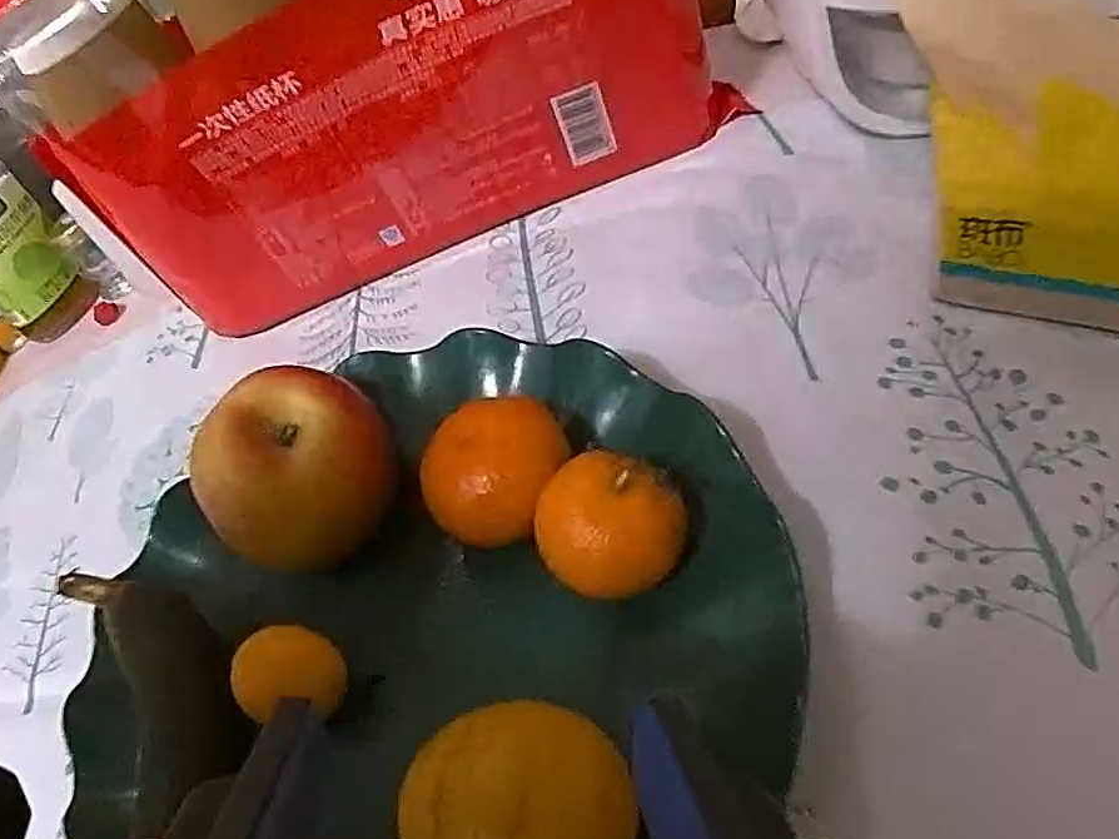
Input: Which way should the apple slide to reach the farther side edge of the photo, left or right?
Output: Right.
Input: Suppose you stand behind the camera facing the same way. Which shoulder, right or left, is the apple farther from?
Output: Right.
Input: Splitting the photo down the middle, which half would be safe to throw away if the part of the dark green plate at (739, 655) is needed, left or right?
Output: Left.
